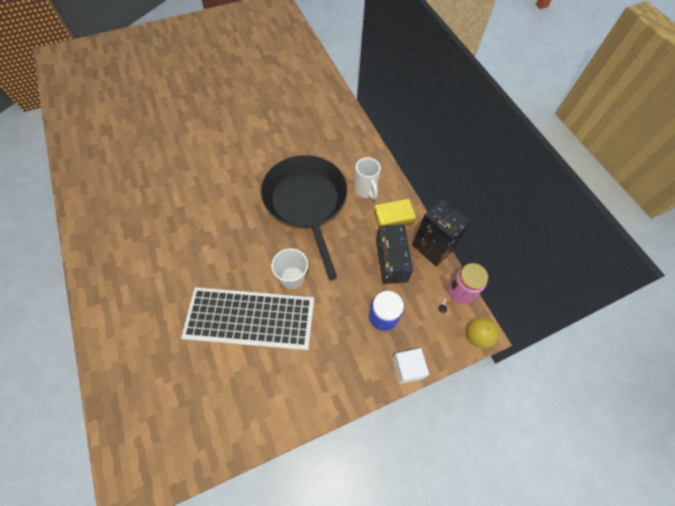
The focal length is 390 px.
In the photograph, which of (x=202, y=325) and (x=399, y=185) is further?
(x=399, y=185)

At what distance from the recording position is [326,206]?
1.112 meters

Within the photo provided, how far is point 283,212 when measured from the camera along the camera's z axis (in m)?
1.099

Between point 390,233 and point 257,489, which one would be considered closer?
point 390,233

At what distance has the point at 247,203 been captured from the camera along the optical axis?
1.116 meters

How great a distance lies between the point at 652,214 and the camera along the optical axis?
2.187 metres

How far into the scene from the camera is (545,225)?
1.207 m

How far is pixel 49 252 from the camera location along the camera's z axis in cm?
204.0

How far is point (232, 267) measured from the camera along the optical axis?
40.37 inches

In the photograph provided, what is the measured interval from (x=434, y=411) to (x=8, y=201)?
98.07 inches

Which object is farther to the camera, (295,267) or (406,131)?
(406,131)

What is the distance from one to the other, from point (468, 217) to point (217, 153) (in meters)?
0.995

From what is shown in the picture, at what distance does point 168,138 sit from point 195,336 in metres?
0.651

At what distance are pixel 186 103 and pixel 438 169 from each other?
1020 millimetres

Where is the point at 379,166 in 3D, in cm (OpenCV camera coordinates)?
(11.3, -23.4, 106.5)

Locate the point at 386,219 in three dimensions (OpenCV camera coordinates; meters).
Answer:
(0.131, -0.090, 1.065)

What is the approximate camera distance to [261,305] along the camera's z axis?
96.3 cm
